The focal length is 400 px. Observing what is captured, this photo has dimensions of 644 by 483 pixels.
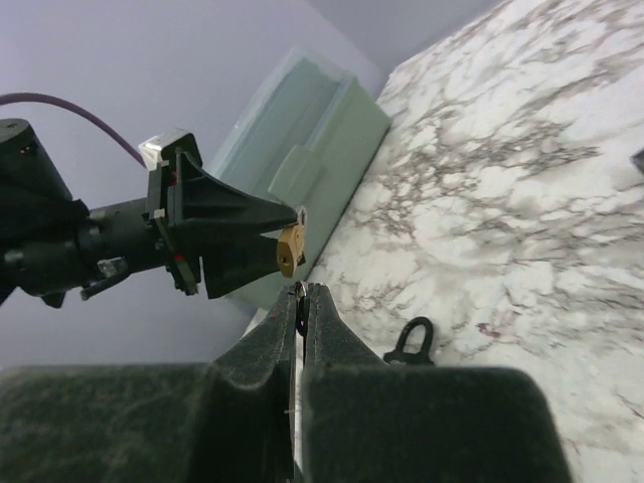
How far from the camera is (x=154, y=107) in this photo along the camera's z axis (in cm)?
72.9

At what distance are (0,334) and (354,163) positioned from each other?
0.66 m

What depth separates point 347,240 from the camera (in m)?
0.61

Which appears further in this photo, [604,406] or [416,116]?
[416,116]

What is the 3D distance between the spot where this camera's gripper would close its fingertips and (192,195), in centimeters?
18.2

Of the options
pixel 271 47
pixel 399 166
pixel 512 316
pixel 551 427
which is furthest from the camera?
pixel 271 47

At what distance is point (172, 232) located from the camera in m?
0.26

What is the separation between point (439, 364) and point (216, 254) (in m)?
0.21

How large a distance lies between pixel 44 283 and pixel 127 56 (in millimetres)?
584

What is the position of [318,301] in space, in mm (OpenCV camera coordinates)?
(-2, 18, 122)

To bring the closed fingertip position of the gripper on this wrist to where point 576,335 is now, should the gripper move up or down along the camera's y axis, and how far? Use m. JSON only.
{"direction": "down", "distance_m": 0.041}

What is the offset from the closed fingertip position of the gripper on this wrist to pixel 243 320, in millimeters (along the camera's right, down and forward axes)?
(-165, 139, 674)

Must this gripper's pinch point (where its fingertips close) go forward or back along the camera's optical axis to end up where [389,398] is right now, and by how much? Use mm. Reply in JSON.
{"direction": "back", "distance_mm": 117}

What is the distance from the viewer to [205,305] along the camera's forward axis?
79.1 centimetres

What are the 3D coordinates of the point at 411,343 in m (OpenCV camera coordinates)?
(0.082, 0.095, 0.377)

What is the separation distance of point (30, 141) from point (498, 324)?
0.36 meters

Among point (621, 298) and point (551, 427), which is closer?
point (551, 427)

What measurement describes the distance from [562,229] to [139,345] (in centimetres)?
72.5

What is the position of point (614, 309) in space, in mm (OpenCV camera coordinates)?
(183, 41, 247)

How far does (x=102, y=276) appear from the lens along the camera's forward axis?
11.44 inches

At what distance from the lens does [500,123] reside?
44.7 centimetres

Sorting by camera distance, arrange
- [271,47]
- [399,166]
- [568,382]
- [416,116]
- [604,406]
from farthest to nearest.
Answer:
[271,47]
[416,116]
[399,166]
[568,382]
[604,406]

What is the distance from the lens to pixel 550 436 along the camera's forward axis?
0.102ft

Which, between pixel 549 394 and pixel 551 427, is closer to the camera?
pixel 551 427

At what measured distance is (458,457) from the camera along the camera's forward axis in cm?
2.9

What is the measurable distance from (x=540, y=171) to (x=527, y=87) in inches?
5.58

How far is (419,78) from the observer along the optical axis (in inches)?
28.33
